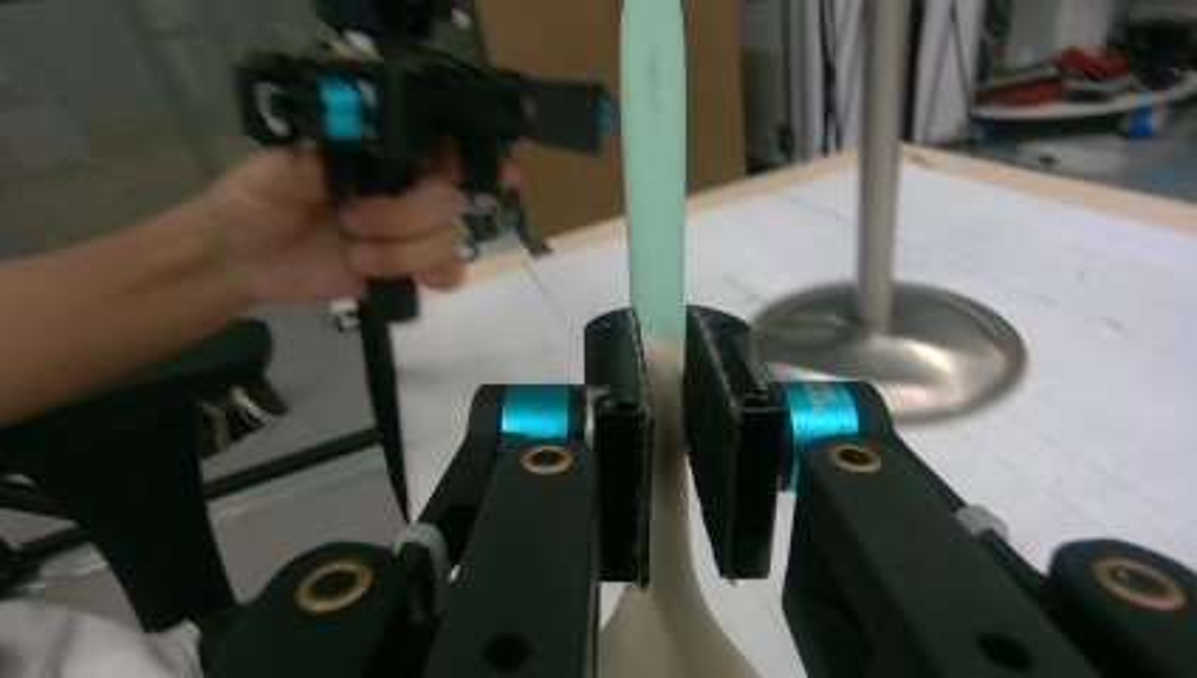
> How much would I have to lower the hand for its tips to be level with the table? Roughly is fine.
The drop is 14 centimetres.
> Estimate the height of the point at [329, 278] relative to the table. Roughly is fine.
It's 10 centimetres up.
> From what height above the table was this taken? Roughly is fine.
It's 20 centimetres up.
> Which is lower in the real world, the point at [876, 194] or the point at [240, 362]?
It's the point at [240, 362].
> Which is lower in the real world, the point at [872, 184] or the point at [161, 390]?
The point at [161, 390] is lower.
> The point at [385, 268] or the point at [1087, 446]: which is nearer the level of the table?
It's the point at [1087, 446].
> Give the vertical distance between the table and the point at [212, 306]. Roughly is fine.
It's 10 centimetres up.
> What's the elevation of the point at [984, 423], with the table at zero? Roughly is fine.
Its height is 0 centimetres.
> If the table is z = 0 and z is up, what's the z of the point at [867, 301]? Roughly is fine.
Its height is 3 centimetres.
